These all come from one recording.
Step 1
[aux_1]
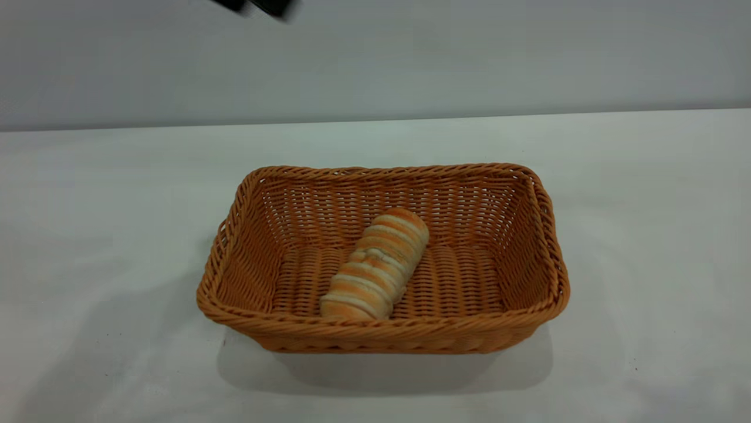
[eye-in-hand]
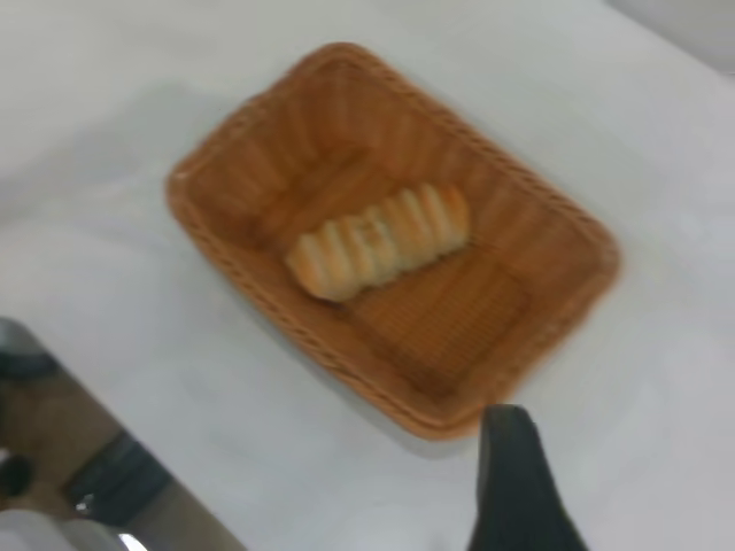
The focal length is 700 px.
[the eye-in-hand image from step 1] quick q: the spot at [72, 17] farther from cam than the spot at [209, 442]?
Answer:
yes
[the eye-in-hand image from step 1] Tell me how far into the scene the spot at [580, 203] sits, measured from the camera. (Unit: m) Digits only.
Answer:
0.601
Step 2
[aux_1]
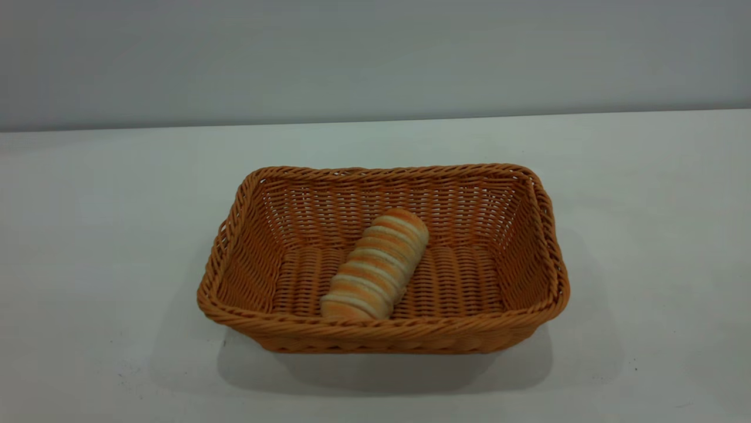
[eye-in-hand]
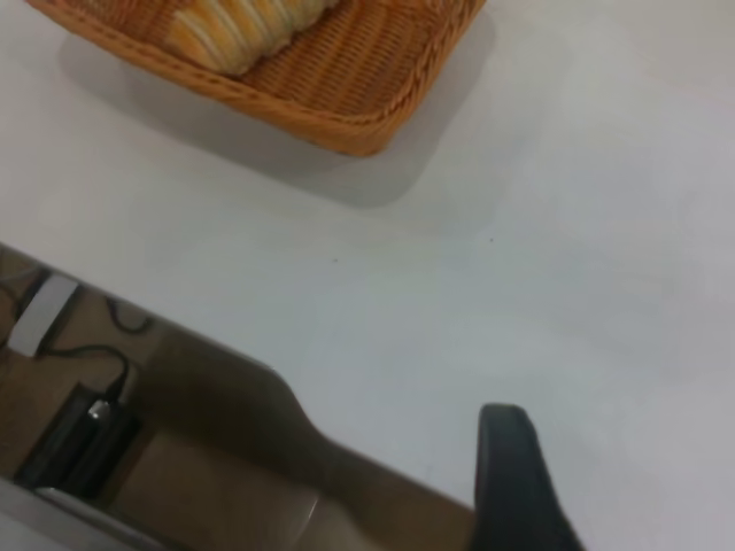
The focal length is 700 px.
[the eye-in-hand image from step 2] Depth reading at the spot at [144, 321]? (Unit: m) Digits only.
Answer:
1.377
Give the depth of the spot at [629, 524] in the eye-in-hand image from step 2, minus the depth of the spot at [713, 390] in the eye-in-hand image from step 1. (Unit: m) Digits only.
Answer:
-0.122
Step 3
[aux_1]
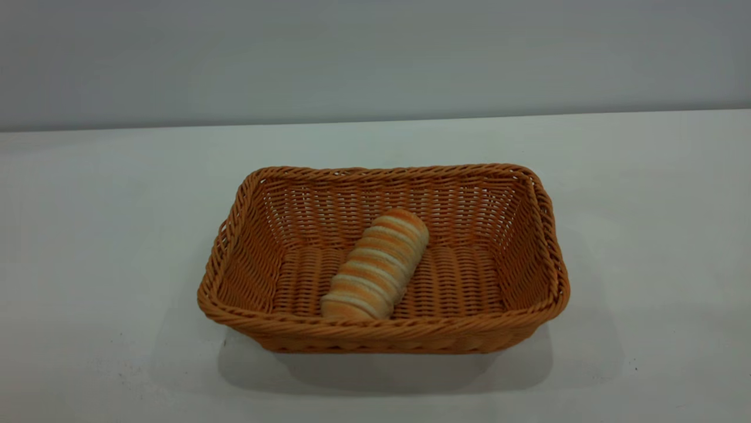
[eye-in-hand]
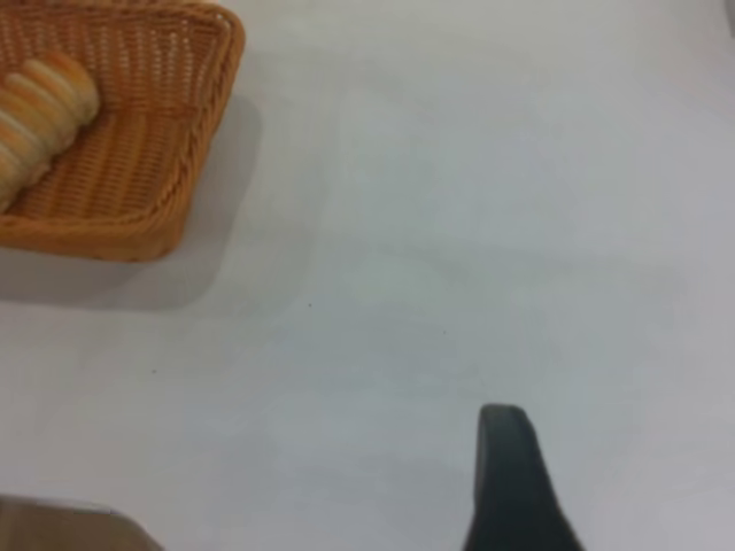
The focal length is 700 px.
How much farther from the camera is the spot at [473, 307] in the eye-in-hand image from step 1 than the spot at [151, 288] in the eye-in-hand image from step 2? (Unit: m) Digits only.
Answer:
0.081
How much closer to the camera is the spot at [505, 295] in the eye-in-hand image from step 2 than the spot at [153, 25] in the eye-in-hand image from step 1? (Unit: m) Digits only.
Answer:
0.214
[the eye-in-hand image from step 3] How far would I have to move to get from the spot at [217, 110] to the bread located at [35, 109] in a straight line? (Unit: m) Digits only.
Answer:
0.142
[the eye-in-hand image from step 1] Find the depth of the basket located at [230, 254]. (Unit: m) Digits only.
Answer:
0.499
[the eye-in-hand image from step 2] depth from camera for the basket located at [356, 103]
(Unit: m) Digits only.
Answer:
0.509
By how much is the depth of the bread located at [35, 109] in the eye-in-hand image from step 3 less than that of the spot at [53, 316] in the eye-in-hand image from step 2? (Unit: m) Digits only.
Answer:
0.870
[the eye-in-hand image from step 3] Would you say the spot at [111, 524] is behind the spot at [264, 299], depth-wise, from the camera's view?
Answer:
no
